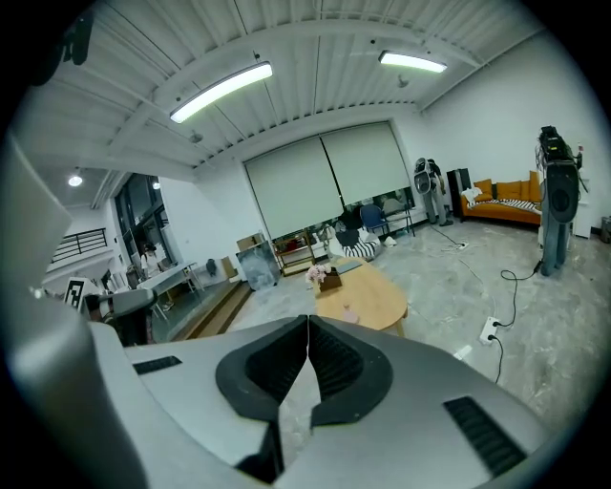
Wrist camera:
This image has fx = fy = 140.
(1) Pixel (325, 120) and pixel (216, 150): distance? I need it in metres.
Solution: ~2.33 m
(2) What's the range from the camera to pixel (440, 282)? I need it in metres.
Solution: ~1.14 m
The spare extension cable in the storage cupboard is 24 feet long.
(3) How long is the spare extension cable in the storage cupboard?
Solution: 24 feet
(4) How much is the distance from the point @ (351, 316) to the table @ (376, 298)? I need it in metres.
Solution: ~0.21 m
(5) the depth at the point @ (351, 316)? I need it in metres.
Solution: ~0.65 m
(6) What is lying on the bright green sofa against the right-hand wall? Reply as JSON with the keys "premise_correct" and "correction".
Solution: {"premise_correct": false, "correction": "The sofa against the right-hand wall is orange, not green; a striped cloth and something white are lying on it."}
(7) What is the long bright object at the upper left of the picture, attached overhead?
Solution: A ceiling light
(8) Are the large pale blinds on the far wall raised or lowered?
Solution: Mostly lowered
